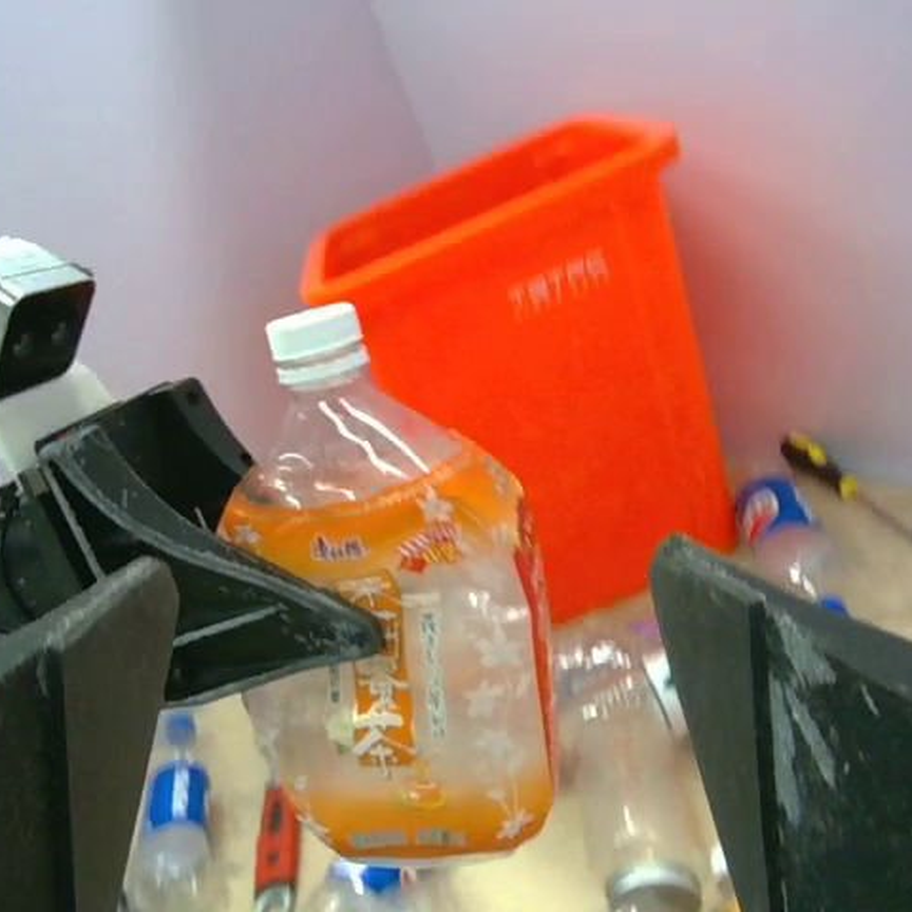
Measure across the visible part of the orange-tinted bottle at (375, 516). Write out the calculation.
Actual size ≈ 19.8 cm
Edge pixels: (345, 305), (426, 863)
Size in pixels = √((426 − 345)² + (863 − 305)²) = 564 px
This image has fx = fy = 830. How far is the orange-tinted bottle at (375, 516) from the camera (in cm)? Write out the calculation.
Distance from the camera = focal length × actual size ÷ size in pixels = 830 × 19.8 ÷ 564 = 29.1 cm
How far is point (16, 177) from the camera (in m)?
0.78
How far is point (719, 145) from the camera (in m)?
0.72
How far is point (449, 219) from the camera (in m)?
0.88
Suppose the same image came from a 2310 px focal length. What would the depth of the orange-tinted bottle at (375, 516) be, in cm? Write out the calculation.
Distance from the camera = focal length × actual size ÷ size in pixels = 2310 × 19.8 ÷ 564 = 81.1 cm
